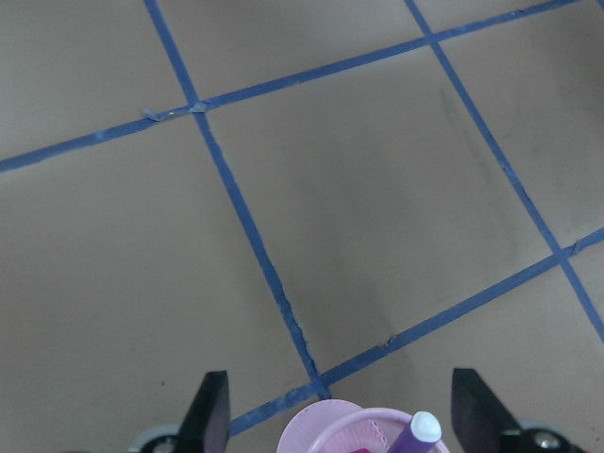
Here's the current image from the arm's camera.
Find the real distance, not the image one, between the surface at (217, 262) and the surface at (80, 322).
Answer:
approx 101 mm
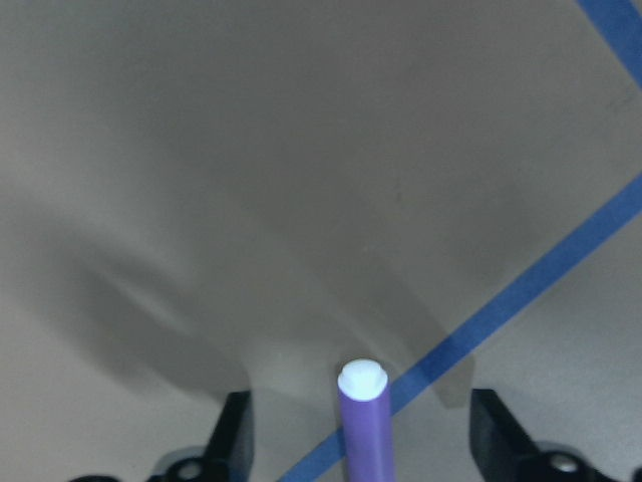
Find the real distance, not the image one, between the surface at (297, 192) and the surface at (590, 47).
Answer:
approx 86 mm
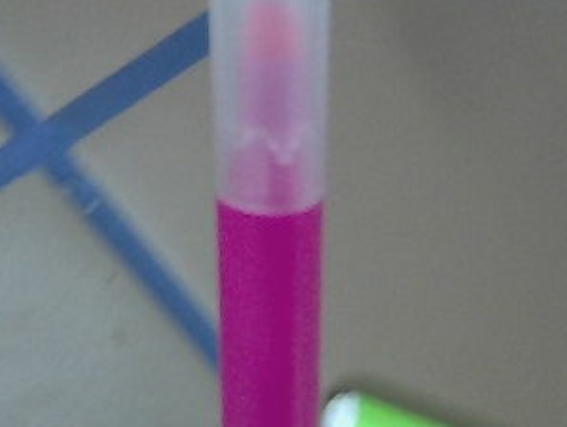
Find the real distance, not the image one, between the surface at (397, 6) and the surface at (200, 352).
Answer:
approx 118 mm
